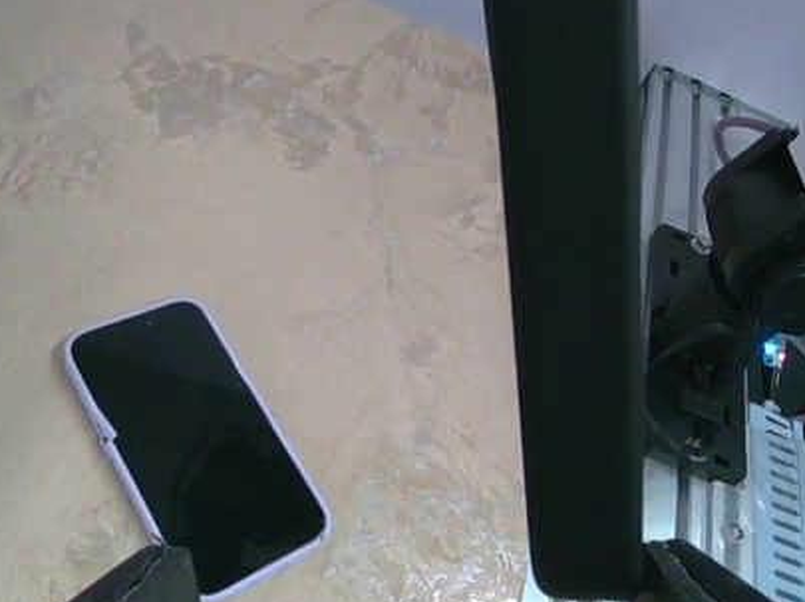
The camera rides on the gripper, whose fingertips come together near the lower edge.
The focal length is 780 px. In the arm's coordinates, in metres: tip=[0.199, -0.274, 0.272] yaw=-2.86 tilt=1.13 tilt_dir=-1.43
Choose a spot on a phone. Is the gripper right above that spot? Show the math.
Phone: pixel (211, 473)
Spot straight below the gripper: below the image
Error right in the image ≈ -0.024 m
Error up in the image ≈ 0.132 m
Image right, in the arm's axes = (cos(yaw), sin(yaw)) = (cos(-2.86), sin(-2.86)) = (-0.961, -0.278)
Image up, in the arm's axes = (-sin(yaw), cos(yaw)) = (0.278, -0.961)
Move = error right × image right + error up × image up = -0.024 × (-0.961, -0.278) + 0.132 × (0.278, -0.961) = (0.060, -0.120) m
Target = tip + move = (0.199, -0.274) + (0.060, -0.120) = (0.259, -0.394) m
Distance to move = √(0.060² + (-0.120)²) = 0.134 m
Lined up (within 0.02 m)? 0.134 ≥ 0.02, so no
